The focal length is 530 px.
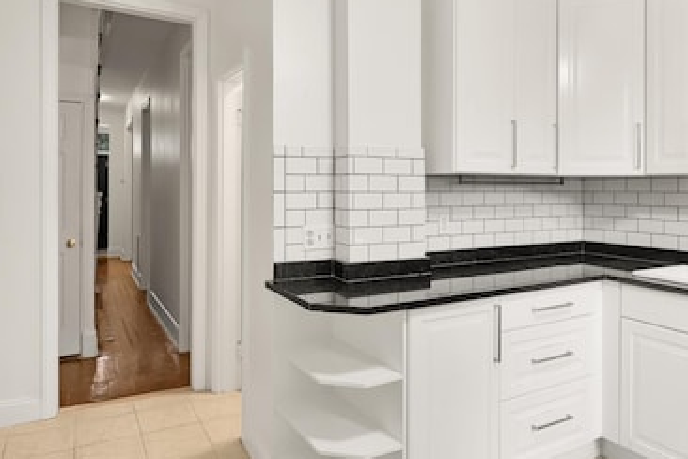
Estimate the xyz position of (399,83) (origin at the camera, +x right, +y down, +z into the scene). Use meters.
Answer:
(0.27, -0.68, 2.42)

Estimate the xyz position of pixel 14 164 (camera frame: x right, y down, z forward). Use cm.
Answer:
(-177, -36, 304)

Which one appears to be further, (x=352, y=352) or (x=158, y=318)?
(x=158, y=318)

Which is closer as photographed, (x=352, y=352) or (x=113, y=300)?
(x=352, y=352)

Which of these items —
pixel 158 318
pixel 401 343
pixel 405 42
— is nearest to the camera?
pixel 401 343

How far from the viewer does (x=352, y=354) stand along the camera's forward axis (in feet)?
7.45

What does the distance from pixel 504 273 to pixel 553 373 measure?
51 cm

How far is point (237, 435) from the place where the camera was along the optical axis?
2956 mm

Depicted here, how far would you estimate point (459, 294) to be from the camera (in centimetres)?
206

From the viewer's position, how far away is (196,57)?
3.38 meters

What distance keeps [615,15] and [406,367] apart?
83.4 inches

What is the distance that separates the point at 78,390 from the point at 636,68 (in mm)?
3911

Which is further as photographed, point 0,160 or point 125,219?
point 125,219

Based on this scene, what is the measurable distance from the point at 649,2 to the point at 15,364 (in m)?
3.88

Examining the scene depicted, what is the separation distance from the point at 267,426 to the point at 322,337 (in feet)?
1.47

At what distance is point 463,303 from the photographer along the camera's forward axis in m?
2.08

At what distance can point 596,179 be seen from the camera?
325 cm

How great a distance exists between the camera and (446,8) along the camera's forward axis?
2.46 metres

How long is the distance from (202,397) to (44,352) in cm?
92

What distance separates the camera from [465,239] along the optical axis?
2949mm

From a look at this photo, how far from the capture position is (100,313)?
5920 millimetres

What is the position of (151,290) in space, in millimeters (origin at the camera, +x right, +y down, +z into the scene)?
(-2148, 673, 6305)

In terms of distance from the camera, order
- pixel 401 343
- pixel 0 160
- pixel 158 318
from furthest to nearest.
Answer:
pixel 158 318
pixel 0 160
pixel 401 343
